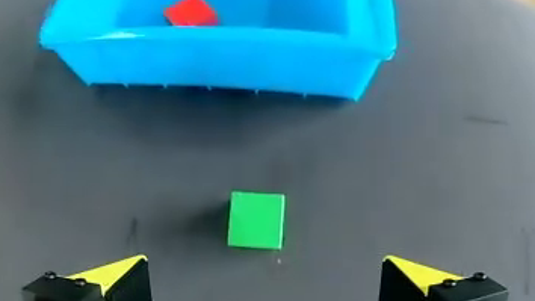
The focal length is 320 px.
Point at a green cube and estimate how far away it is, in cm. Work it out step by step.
Pixel: (256, 220)
Edge pixels: (228, 219), (285, 222)
Size in the image = sqrt((285 - 228)^2 + (222 - 219)^2) = 57 px
True size ≈ 3.1 cm
Depth = focal length * true size / size in the image = 320 * 3.1 / 57 = 17.4 cm
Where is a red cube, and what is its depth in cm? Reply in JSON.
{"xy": [189, 9], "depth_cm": 21.3}
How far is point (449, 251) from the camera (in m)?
0.19
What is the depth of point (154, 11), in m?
0.25
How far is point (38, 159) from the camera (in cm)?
20.8
